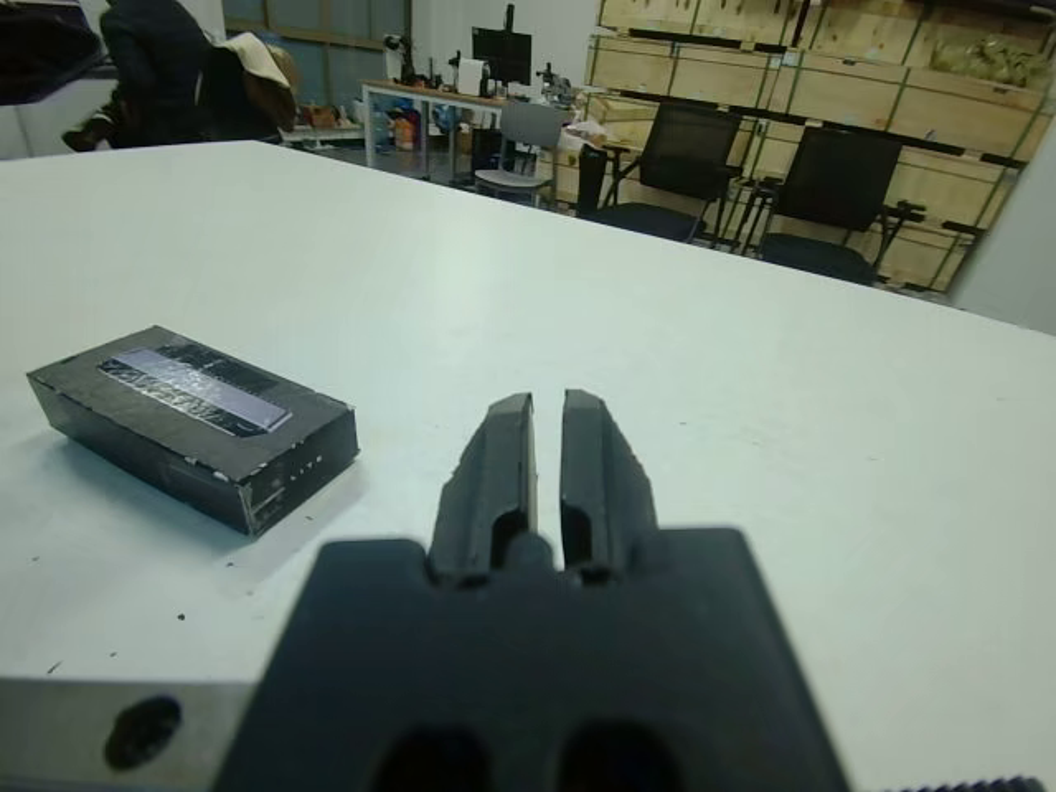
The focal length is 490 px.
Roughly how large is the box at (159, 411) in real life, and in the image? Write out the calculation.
Actual span ~ 12.3 cm
Opposite edges: (52, 365), (325, 482)
Apparent span = sqrt((325 - 52)**2 + (482 - 365)**2) = 297 px
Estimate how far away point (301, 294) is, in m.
0.343
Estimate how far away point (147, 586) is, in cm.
14.9
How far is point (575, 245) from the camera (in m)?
0.537
